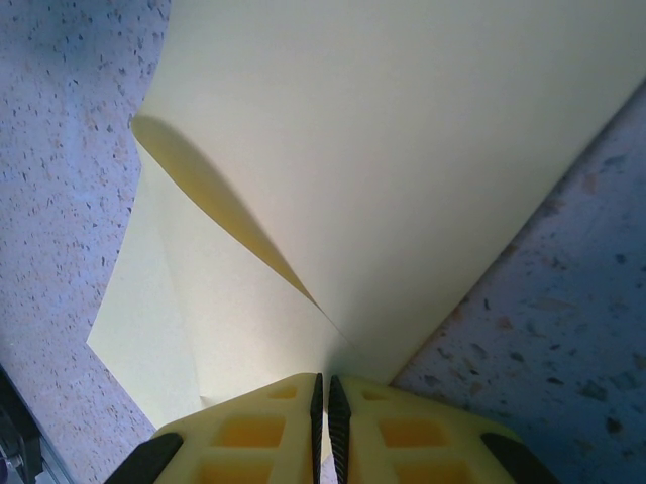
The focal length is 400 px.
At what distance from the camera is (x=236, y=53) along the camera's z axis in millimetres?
87

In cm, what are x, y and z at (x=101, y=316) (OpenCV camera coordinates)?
(-9.5, 3.0, 16.6)

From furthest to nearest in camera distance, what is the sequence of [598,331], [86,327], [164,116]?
[86,327], [164,116], [598,331]

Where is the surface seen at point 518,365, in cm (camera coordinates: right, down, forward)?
(3.3, 2.0, 6.6)

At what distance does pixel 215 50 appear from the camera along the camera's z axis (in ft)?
0.297

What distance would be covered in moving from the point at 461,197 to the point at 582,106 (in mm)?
20

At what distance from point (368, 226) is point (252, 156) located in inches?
1.30

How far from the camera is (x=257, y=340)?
10.5 cm

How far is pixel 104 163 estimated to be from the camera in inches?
5.31

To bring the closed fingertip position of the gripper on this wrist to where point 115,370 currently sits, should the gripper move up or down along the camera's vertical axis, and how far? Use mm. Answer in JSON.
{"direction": "down", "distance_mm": 20}

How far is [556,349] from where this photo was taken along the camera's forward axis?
62 mm

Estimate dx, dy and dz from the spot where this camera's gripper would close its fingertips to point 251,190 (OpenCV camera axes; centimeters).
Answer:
(-1.9, -4.8, 0.0)

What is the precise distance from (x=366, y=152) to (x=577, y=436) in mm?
59

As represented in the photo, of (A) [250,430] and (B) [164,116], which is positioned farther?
(B) [164,116]

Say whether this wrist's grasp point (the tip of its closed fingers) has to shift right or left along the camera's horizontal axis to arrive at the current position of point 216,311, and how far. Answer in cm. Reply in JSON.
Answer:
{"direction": "left", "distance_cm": 3.2}

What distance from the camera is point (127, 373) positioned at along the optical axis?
163 mm

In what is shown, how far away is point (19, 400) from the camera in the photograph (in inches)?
11.63

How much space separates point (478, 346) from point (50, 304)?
0.711ft

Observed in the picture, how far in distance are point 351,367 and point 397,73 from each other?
61 millimetres

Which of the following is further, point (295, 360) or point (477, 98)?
point (295, 360)

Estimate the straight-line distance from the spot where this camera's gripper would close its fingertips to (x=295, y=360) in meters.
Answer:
0.012

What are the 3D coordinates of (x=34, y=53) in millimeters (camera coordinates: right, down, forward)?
(-109, -72, 147)

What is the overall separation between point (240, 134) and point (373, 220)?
0.039 m

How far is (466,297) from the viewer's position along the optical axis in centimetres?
6.9

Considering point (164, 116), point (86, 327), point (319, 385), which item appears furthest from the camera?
point (86, 327)

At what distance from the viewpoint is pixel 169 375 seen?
0.464ft
